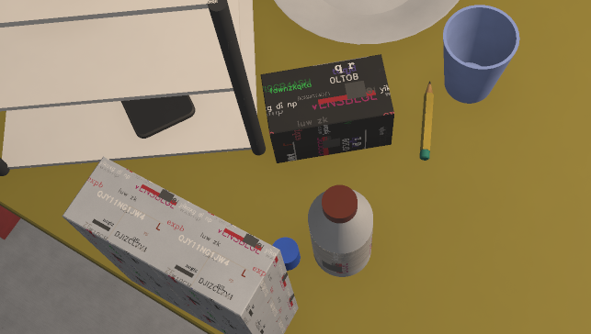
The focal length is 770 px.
### For this image, determine the depth of the cup at (x=477, y=47). Roughly is fine. Say it as you would aloud.
Eighty-one centimetres

### Going by depth from the camera, is the cylinder at (x=289, y=251) the nearer one relative to the box at (x=187, y=255)?
No

### Range to the spot at (x=50, y=153)? Roughly is fine. Say it as you would aloud.
Eighty-three centimetres

### Estimate depth: the spot at (x=357, y=43). Roughly is fine. Say it as you would aloud.
Eighty-four centimetres

### Give the depth of the spot at (x=265, y=86) relative to the camera. Roughly is fine. Say it as you would aloud.
Seventy-seven centimetres

### Let me know the depth of the spot at (x=76, y=47). Roughly is fine. Say it as you would aloud.
Seventy-two centimetres

### Less than 120 centimetres from the camera: is that where the spot at (x=234, y=265) is?
Yes

